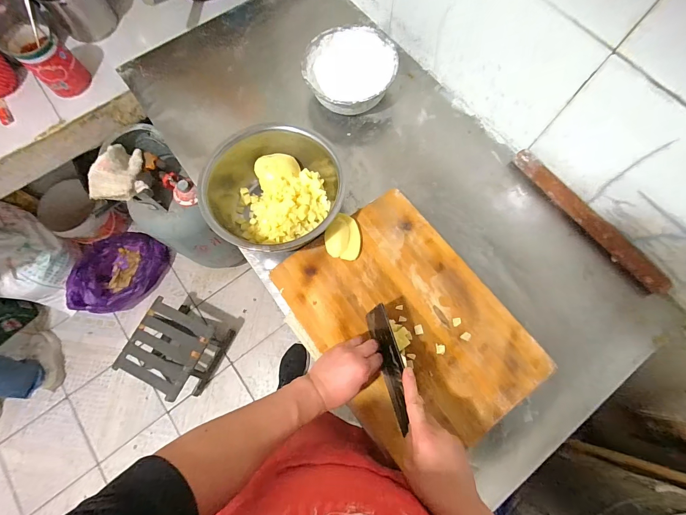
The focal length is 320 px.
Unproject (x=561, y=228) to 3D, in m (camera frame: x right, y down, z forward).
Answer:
(0.421, -0.057, 0.610)

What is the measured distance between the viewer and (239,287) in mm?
1411

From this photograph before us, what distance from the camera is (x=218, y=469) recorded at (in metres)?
0.321

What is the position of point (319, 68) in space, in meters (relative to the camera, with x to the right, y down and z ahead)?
(-0.053, -0.427, 0.715)

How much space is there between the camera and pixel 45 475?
1176mm

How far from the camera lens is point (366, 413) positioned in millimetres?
523

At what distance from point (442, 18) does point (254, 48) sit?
449 mm

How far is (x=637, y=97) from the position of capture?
447 millimetres

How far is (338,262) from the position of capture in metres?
0.602

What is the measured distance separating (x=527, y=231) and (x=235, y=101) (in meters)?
0.722

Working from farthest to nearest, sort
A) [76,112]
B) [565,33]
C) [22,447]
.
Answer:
[22,447]
[76,112]
[565,33]

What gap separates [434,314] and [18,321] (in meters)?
1.808

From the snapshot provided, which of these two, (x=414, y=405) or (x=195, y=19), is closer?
(x=414, y=405)

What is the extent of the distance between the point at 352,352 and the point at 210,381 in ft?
3.504

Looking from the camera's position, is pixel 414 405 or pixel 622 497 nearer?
pixel 414 405

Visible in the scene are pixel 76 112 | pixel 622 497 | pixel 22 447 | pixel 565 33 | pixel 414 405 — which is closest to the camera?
pixel 414 405

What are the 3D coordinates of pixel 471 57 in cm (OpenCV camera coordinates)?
(26.1, -40.4, 64.1)

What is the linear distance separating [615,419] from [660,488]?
0.410m

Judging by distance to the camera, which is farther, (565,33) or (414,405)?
(565,33)

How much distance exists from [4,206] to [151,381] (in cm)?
98.0

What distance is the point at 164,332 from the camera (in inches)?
48.04

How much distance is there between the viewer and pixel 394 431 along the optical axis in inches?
19.83

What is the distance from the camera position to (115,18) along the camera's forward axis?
89.6cm
